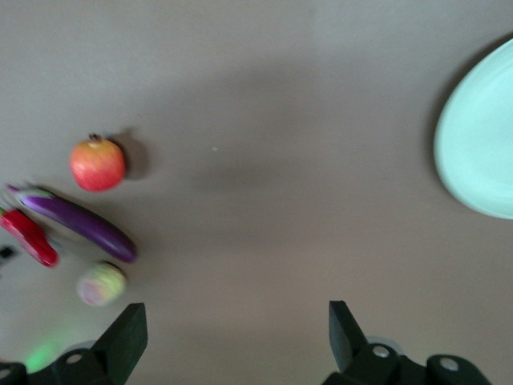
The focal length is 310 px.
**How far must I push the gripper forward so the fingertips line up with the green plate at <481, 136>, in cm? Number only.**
21.1

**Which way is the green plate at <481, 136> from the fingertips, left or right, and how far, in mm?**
right: 277

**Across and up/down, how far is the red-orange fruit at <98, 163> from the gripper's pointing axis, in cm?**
left: 21.4 / up: 7.1

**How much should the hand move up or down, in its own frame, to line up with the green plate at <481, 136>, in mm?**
up: 103

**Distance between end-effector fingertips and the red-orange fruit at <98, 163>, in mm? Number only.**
364

